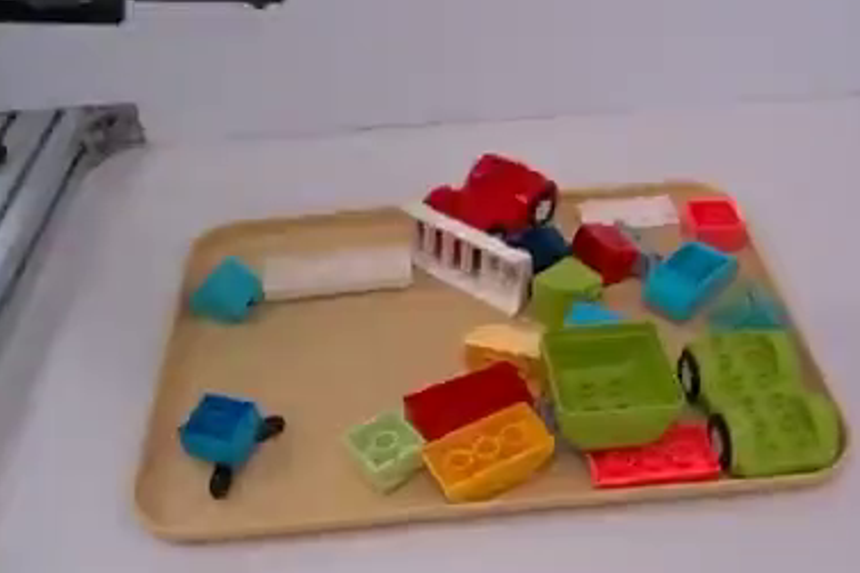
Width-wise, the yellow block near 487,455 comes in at 3.8 centimetres.
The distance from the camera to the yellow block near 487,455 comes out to 45.9 centimetres.
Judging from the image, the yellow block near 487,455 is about 6.2 centimetres long.
